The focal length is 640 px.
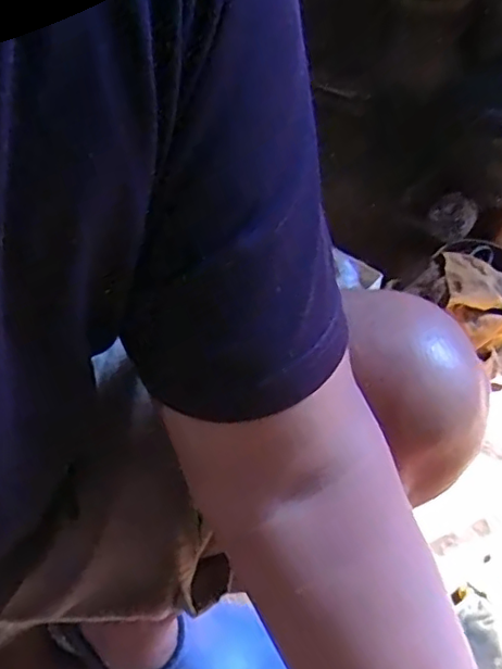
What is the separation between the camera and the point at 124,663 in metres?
0.578

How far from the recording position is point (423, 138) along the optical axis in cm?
94.7

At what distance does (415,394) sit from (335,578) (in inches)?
3.88

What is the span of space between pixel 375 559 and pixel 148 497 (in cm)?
13.5

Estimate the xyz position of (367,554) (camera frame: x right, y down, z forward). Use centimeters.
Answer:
(5.5, 10.3, 29.9)

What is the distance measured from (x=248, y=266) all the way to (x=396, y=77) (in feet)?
2.850

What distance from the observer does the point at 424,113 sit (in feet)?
3.104

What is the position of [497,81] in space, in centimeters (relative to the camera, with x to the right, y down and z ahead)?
(35.0, -35.9, 88.3)

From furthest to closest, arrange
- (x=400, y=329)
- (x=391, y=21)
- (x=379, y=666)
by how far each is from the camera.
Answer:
(x=391, y=21) > (x=400, y=329) > (x=379, y=666)

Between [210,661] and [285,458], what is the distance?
417 mm

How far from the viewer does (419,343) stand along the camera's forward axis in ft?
1.096

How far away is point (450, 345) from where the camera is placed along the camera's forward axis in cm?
33.6

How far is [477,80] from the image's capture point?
899 mm

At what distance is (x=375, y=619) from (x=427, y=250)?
2.403ft

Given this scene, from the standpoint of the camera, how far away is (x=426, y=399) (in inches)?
12.86

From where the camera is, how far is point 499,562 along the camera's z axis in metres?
0.717

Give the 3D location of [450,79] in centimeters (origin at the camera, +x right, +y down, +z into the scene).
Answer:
(29.7, -38.0, 92.9)

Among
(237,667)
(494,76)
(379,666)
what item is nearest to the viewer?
(379,666)

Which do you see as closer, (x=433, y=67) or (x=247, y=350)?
(x=247, y=350)

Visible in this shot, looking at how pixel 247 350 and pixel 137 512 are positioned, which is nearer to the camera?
pixel 247 350

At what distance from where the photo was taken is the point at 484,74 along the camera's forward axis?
0.899 metres

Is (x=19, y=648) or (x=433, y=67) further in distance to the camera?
(x=433, y=67)

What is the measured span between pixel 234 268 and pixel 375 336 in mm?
127
